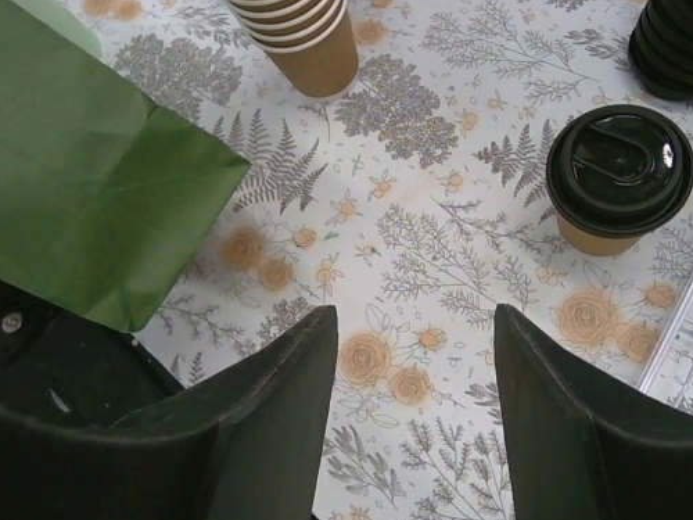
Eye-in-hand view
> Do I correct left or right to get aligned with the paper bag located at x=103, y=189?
left
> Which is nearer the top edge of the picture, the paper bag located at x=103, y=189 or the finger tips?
the paper bag located at x=103, y=189
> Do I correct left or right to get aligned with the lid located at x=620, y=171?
right
